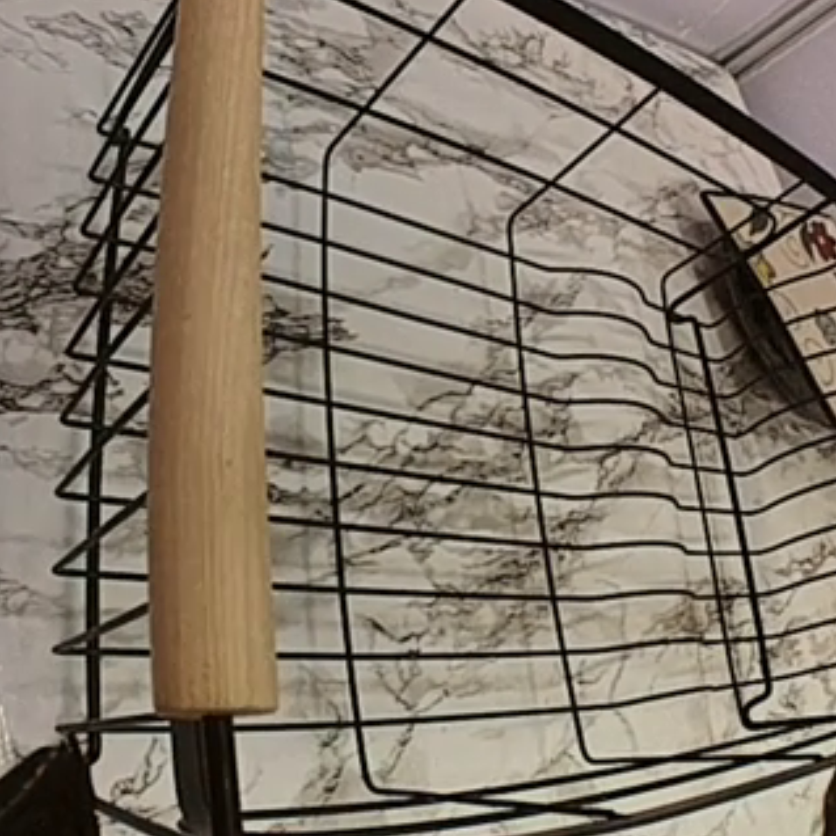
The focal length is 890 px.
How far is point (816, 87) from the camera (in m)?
0.850
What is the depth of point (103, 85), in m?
0.382
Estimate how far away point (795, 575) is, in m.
0.576
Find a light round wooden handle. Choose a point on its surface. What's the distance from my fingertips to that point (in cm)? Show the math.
Where the fingertips would meet: pixel (457, 804), depth ≈ 9.3 cm
Light round wooden handle: pixel (216, 224), depth ≈ 14.4 cm
Forward = object depth - fingertip depth = 14.4 - 9.3 = 5.1 cm
Right of the fingertips ≈ -4.0 cm
Down from the fingertips ≈ -7.3 cm
Total distance = sqrt(forward^2 + right^2 + down^2) = sqrt(5.1^2 + (-4.0)^2 + (-7.3)^2) = 9.8 cm
